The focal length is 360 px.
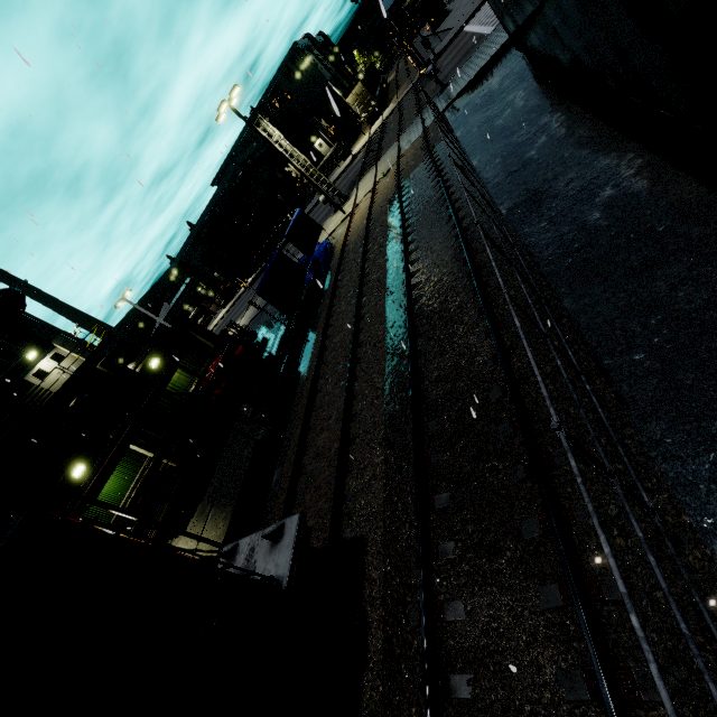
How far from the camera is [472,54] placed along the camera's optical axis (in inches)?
912

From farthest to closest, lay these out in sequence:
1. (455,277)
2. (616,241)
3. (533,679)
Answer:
(455,277) > (616,241) > (533,679)

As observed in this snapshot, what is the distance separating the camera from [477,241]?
31.9ft

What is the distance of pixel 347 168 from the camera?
1662 inches

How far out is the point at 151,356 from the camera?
20000mm

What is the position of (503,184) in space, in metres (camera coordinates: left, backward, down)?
(-4.33, -10.71, -5.20)

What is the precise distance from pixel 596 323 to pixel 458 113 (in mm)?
17491

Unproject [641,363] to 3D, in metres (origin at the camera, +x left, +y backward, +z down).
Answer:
(-4.09, -5.18, 0.07)

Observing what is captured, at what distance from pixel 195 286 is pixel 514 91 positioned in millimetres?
70097

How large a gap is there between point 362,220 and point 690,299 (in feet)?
59.8

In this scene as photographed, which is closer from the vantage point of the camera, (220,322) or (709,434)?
(709,434)

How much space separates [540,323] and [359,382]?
5.98 m

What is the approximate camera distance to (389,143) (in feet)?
98.4

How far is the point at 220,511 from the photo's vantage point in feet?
44.6

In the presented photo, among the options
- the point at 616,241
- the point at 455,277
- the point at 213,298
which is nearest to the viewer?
the point at 616,241

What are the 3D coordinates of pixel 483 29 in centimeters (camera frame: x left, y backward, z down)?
(-916, -2630, -2412)

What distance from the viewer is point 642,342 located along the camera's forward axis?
17.6ft

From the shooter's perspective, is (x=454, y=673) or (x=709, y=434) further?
(x=454, y=673)

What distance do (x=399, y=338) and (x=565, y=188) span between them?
5519mm

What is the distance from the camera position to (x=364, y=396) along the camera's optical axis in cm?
982

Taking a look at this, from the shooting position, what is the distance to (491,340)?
284 inches

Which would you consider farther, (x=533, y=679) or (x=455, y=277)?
(x=455, y=277)

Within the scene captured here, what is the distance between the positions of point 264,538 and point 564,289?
7.23 m
